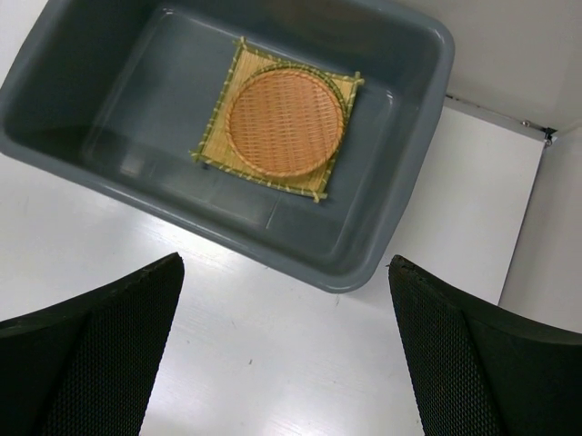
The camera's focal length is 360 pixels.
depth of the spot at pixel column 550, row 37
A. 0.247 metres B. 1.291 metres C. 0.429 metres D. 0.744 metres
C
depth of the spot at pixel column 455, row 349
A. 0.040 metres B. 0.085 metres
B
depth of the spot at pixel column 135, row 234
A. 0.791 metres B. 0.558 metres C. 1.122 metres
B
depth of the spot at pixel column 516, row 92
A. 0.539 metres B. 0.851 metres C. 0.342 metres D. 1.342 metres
A
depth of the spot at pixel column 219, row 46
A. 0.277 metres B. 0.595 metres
B
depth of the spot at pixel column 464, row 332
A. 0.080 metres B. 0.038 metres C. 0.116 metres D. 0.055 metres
A
